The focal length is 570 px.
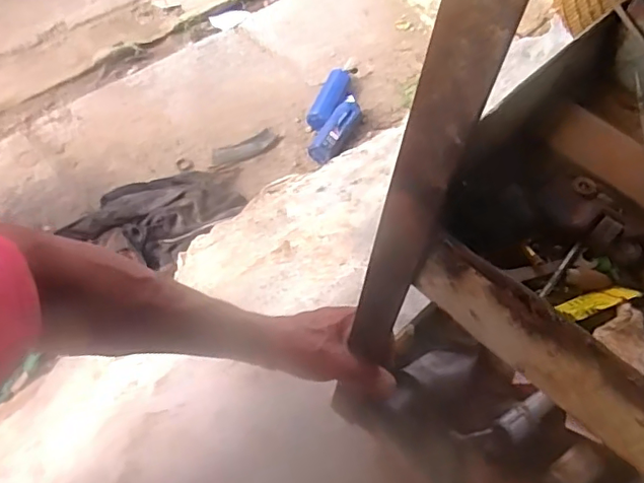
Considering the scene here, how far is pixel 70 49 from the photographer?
5.191ft

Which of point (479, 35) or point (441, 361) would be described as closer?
point (479, 35)

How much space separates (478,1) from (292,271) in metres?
0.781

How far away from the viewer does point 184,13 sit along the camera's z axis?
67.11 inches

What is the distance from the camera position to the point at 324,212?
107.7 centimetres

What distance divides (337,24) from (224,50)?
14.17 inches

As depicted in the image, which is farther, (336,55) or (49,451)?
(336,55)

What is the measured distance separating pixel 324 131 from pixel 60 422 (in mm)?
854

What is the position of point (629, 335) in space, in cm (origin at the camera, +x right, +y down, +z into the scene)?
(21.0, 6.4, 39.1)

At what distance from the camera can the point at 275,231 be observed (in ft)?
3.458

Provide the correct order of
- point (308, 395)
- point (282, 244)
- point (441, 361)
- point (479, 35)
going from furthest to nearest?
point (282, 244) → point (308, 395) → point (441, 361) → point (479, 35)

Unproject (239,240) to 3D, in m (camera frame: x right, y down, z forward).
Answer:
(-0.151, -0.002, 1.061)

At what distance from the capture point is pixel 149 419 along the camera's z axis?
84.4cm

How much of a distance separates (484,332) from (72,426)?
27.36 inches

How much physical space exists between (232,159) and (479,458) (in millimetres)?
955

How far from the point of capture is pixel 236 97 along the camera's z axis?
153.4cm

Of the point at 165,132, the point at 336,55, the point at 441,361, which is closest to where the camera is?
the point at 441,361

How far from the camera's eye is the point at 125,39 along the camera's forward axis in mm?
1666

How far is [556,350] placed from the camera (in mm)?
349

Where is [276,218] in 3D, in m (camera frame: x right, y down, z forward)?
(-0.086, -0.044, 1.087)

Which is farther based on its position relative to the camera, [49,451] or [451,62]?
[49,451]

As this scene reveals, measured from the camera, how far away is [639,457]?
1.147 ft

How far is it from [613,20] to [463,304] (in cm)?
32.9
